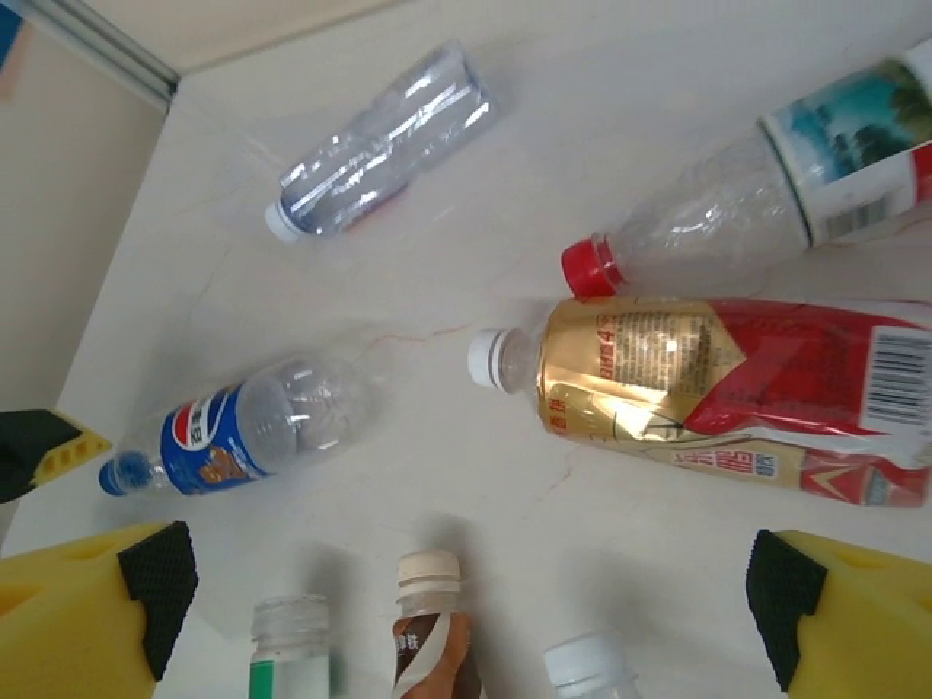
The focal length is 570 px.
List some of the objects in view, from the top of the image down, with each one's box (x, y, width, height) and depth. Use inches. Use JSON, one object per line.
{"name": "clear plastic bottle", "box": [562, 41, 370, 256], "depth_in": 8.0}
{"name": "clear plastic bottle", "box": [266, 42, 232, 200], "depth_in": 14.4}
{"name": "clear bottle red cap", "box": [561, 239, 64, 60], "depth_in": 10.7}
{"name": "red gold plastic bottle", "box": [469, 297, 463, 210], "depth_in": 7.1}
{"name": "clear plastic bottle", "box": [99, 354, 265, 141], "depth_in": 13.8}
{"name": "clear plastic bottle", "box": [392, 550, 93, 149], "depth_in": 10.2}
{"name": "clear plastic bottle", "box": [249, 596, 82, 103], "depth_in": 11.6}
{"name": "clear plastic bottle", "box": [545, 633, 96, 66], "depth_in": 8.3}

